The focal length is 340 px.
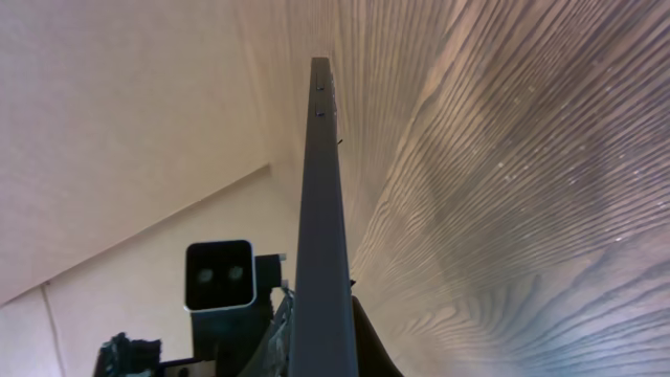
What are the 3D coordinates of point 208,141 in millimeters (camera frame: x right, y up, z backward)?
(-270, 99, -746)

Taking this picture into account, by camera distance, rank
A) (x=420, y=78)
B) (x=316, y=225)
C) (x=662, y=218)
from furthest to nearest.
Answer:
(x=420, y=78), (x=662, y=218), (x=316, y=225)

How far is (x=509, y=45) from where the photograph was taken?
193mm

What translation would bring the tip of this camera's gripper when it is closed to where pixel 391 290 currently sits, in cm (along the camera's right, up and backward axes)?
(11.1, -15.9, -54.0)

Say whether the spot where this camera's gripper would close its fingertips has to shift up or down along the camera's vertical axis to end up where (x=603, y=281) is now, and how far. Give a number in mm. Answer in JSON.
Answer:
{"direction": "down", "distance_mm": 28}

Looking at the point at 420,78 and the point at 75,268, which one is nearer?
the point at 420,78

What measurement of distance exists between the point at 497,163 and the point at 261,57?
0.428m

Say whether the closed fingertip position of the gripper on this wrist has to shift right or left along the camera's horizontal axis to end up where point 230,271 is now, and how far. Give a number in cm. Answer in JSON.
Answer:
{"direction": "left", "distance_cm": 6.4}

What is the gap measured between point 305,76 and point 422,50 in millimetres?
225

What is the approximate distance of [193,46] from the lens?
1.794 ft

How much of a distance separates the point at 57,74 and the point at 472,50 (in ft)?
1.744

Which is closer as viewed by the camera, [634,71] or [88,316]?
[634,71]

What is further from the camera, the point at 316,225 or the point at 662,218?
the point at 662,218

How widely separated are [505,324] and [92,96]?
639 mm

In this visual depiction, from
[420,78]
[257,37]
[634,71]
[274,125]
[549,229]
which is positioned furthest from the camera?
[274,125]

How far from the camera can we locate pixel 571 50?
168 millimetres

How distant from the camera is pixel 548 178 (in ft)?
0.716

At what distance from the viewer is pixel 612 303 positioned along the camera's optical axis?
8.99 inches

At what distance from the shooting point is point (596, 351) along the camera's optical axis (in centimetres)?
26.6

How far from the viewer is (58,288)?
2.823ft

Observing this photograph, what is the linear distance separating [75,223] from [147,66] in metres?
0.405

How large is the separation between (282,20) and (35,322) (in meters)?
0.951

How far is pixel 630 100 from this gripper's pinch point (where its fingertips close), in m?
0.172

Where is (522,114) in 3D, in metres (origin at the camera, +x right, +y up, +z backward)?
(0.119, 0.045, -0.210)

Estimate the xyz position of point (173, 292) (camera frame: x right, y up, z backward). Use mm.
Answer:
(-427, -284, -909)

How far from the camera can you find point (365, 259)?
0.656 metres

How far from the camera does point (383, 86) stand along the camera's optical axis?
1.034 feet
